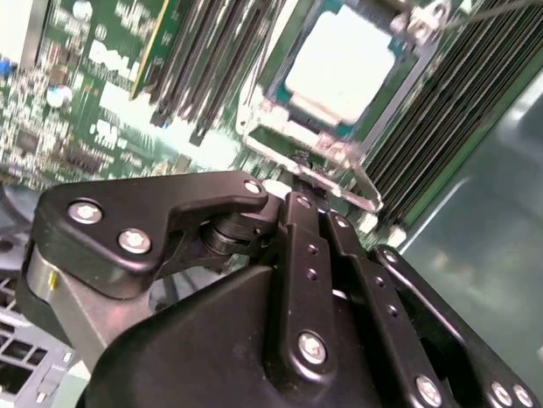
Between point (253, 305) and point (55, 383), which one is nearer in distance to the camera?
point (253, 305)

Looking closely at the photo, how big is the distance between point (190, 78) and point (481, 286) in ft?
0.554

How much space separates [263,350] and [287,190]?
81 mm

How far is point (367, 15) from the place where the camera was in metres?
0.162

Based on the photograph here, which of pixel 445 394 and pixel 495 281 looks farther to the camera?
pixel 495 281

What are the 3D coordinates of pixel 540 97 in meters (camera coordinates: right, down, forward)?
(0.135, -0.053, 0.172)

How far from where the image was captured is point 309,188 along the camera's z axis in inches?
5.67

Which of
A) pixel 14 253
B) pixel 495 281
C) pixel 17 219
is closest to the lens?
pixel 495 281

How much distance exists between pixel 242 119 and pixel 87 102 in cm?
8.3

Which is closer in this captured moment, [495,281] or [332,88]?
[495,281]

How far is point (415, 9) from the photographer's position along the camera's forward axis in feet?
0.526

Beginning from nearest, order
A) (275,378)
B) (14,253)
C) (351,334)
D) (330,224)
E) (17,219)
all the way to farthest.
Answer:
(275,378)
(351,334)
(330,224)
(17,219)
(14,253)

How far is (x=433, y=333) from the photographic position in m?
0.099

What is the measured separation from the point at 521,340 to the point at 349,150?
113 mm

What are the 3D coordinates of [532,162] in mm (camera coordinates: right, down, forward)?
(121, -19, 158)

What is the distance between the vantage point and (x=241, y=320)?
7.0 cm

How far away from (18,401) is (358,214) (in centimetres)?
19.9

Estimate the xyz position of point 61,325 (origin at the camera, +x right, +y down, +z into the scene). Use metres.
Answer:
(-0.043, 0.025, 0.070)

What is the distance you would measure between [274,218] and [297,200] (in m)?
0.012

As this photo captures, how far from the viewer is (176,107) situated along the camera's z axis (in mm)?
178

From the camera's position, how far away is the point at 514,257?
0.474 ft

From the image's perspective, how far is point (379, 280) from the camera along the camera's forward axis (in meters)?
0.095

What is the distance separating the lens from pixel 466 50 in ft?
0.557
